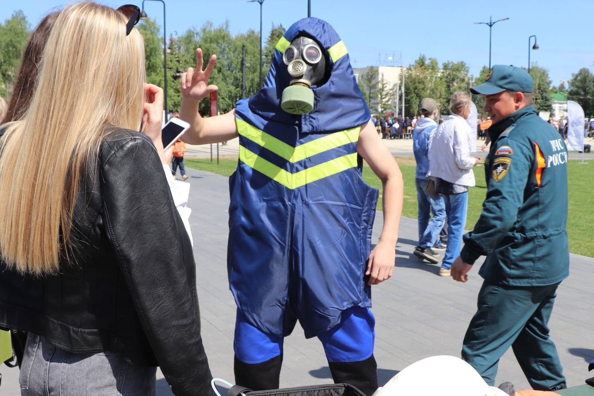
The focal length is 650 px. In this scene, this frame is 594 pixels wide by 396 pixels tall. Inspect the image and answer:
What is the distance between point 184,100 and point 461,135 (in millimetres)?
5104

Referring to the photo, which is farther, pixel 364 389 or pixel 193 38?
pixel 193 38

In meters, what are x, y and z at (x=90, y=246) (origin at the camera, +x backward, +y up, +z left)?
(-1.62, -0.12, 0.52)

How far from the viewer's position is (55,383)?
1.66 m

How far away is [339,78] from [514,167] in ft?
3.61

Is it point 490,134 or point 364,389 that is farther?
point 490,134

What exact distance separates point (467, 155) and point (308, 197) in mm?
5142

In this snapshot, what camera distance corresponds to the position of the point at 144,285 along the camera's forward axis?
1589 millimetres

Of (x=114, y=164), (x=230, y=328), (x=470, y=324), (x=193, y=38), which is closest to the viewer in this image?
(x=114, y=164)

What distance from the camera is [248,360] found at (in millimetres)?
2703

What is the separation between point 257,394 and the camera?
192cm

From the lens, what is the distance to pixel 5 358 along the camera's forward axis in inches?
107

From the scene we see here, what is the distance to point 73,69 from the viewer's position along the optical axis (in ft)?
5.38

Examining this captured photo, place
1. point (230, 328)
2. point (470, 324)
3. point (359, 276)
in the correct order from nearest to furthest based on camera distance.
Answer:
1. point (359, 276)
2. point (470, 324)
3. point (230, 328)

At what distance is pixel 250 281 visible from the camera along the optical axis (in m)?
2.66

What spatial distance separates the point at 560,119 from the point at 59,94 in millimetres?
50282

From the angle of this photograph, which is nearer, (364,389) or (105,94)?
(105,94)

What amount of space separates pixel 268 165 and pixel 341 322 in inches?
28.6

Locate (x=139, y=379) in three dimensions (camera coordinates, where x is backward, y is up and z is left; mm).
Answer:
(-1737, -486, 424)

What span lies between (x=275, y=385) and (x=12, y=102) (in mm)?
1598

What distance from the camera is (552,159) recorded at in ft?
10.9

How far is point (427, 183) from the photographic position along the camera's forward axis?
7.86 meters

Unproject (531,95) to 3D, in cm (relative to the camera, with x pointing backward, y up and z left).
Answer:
(-340, 54, -122)
